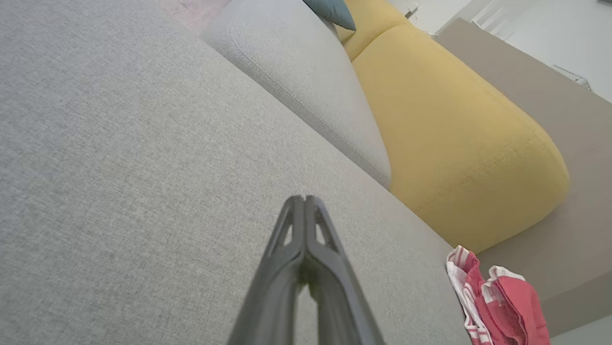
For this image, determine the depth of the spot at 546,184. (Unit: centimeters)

The depth is 72.8 centimeters.

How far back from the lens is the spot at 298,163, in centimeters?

Somewhere near 35.2 centimeters.

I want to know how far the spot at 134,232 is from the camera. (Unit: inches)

Close to 6.7 inches.

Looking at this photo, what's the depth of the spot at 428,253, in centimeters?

The spot at 428,253 sits about 47.9 centimeters away.

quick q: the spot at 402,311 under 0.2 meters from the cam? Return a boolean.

False

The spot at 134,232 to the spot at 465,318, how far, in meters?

Close to 0.444 meters.

